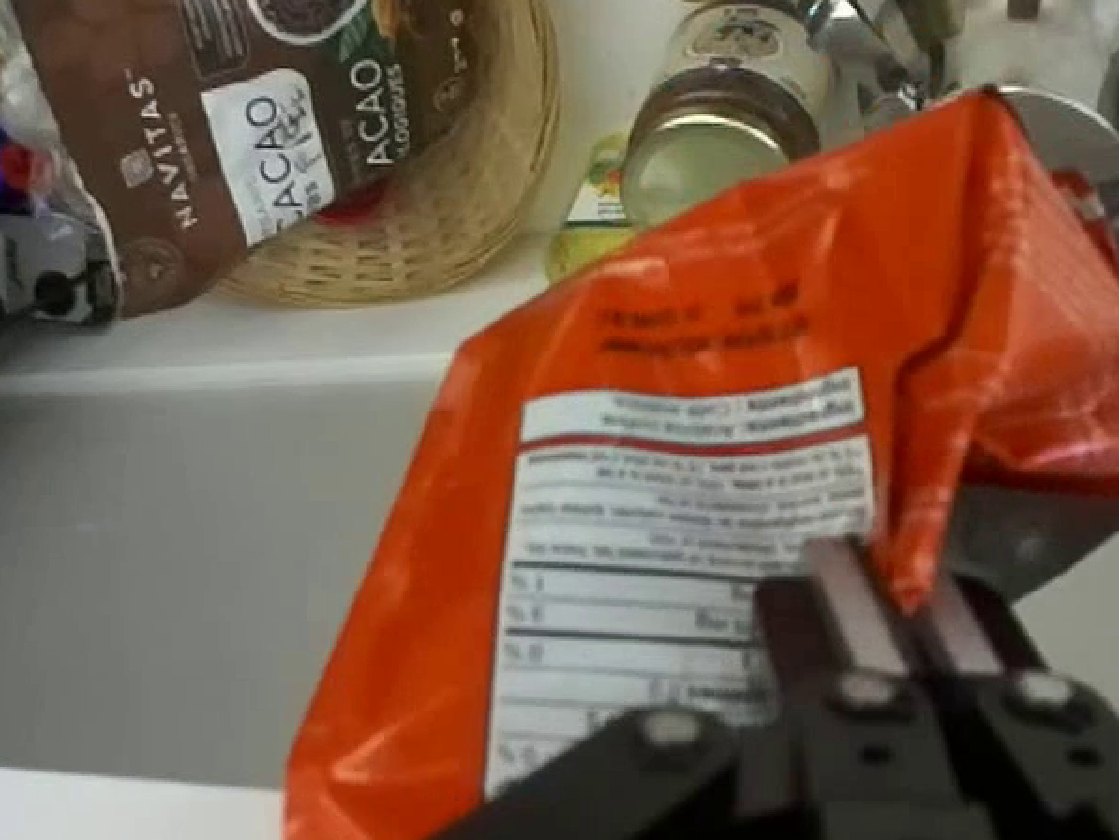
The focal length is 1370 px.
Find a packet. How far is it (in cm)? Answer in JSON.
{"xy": [255, 51], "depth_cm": 55.0}
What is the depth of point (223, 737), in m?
0.54
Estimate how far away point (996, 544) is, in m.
0.17
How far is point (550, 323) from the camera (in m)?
0.19
